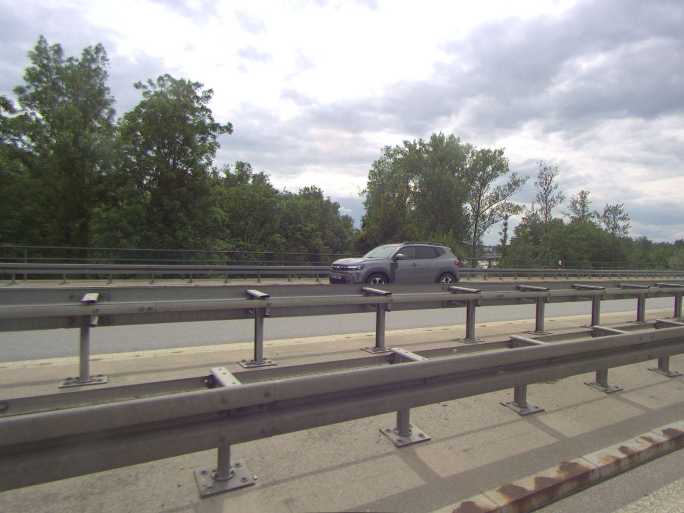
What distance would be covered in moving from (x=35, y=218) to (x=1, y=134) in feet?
16.3

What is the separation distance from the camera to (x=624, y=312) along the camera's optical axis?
7.72 meters

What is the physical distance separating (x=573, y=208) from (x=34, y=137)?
255ft

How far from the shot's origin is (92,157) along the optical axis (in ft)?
77.4

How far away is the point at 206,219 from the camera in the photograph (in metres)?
22.6

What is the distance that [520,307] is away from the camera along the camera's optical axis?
8.97 metres

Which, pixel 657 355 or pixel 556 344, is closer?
pixel 556 344

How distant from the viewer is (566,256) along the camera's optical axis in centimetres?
5695

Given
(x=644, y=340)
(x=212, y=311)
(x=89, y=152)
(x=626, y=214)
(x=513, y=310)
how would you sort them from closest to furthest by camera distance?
(x=212, y=311) < (x=644, y=340) < (x=513, y=310) < (x=89, y=152) < (x=626, y=214)

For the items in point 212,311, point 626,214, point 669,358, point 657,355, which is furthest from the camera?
point 626,214

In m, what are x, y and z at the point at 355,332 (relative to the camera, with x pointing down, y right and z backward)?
(0.92, 0.17, -5.25)

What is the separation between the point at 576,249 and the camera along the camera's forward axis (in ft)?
183

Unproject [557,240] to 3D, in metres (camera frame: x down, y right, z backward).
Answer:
(-2.27, 30.65, -58.93)

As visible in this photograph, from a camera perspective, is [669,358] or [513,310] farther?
[513,310]

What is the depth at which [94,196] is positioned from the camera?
24.8m

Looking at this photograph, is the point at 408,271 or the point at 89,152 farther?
the point at 89,152

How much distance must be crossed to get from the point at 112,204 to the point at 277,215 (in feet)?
50.8

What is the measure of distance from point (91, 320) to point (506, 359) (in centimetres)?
316

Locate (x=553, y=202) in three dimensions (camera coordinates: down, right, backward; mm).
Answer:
(-9290, 38097, -74773)

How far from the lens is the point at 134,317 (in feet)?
12.1

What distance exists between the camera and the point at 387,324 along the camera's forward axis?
6.45 meters

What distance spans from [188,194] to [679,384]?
86.3ft

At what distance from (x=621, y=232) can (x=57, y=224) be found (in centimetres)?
7379
